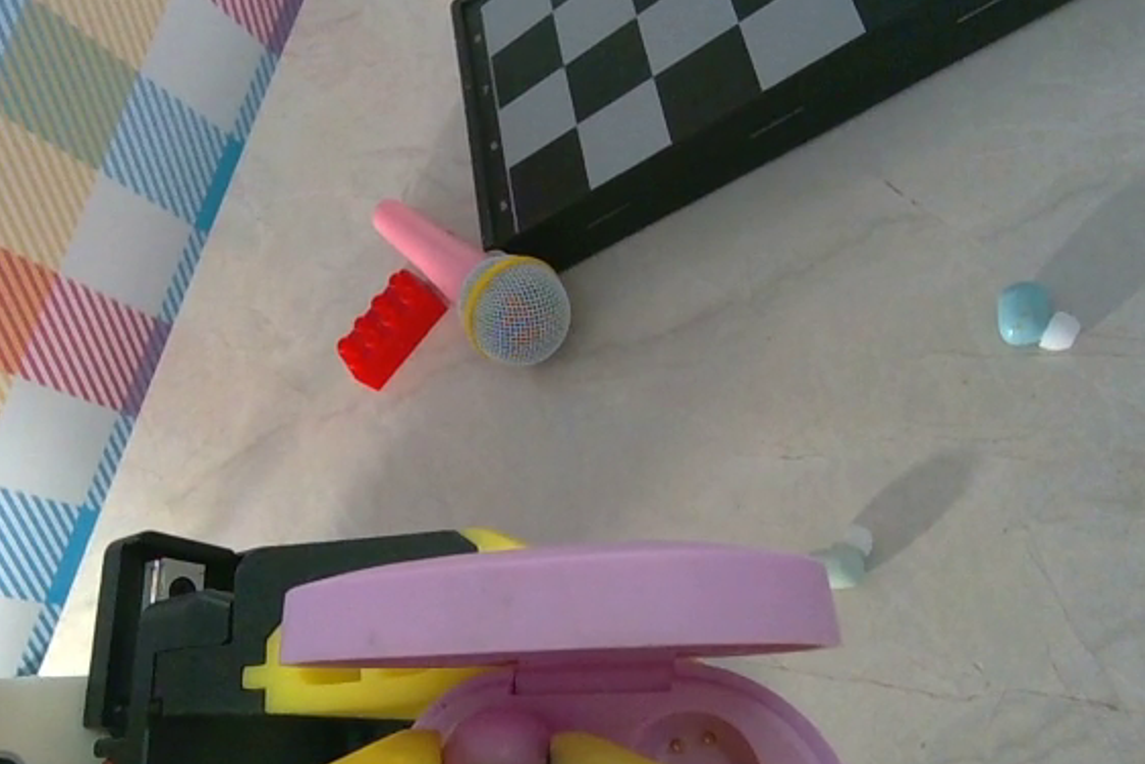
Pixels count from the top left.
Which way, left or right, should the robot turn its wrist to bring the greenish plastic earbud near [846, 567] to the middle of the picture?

right

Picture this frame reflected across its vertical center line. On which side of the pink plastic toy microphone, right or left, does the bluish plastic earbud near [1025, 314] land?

left

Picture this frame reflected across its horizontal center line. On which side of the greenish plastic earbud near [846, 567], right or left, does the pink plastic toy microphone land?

left

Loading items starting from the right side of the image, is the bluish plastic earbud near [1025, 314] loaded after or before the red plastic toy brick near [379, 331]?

before

